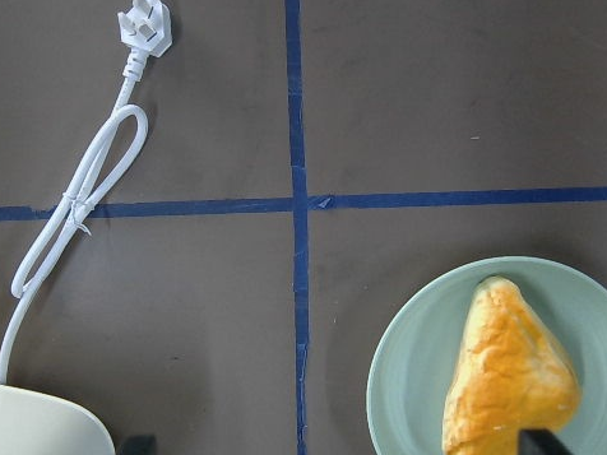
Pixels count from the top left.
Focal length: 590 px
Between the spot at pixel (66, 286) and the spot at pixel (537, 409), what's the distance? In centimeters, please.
Around 33.0cm, point to point.
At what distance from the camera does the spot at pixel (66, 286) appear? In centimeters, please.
Depth: 41.9cm.
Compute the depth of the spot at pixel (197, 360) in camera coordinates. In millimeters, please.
About 427mm from the camera.
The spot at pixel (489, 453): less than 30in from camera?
yes
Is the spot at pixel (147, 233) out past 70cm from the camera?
no
